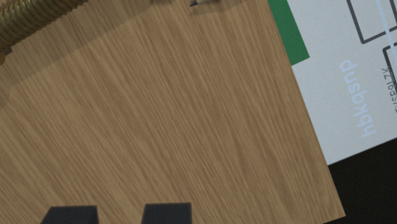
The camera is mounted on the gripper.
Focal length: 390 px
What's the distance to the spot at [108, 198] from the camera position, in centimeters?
28cm.
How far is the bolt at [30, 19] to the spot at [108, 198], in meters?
0.14m.
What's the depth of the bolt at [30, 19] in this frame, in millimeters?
208mm.
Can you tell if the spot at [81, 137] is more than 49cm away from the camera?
No.
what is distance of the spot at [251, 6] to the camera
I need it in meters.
0.23m.
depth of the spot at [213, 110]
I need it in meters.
0.25m.
